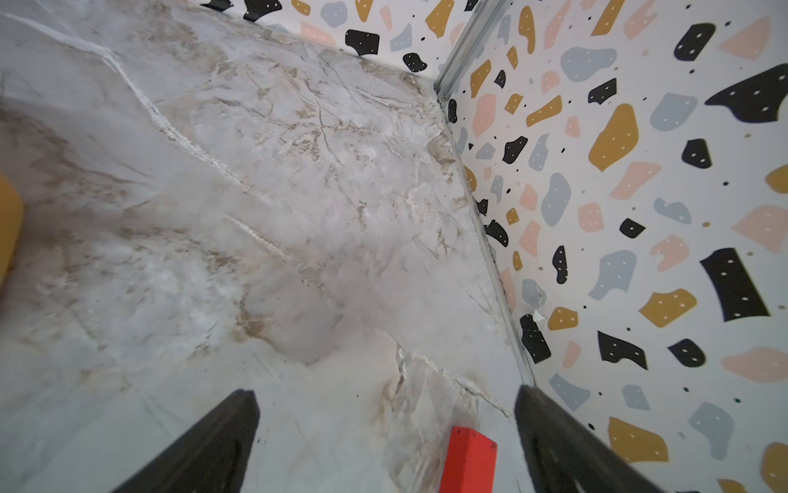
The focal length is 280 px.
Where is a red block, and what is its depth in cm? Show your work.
Location: (466, 461)
Edge pixels: (446, 458), (495, 467)
Size in pixels = √((495 − 446)² + (467 − 458)²) = 50 px
True size ≈ 3.9 cm
Distance = focal length × true size ÷ size in pixels = 280 × 3.9 ÷ 50 = 21.8 cm
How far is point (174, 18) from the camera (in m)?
0.316
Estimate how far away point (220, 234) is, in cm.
24.0
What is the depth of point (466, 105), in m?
0.490
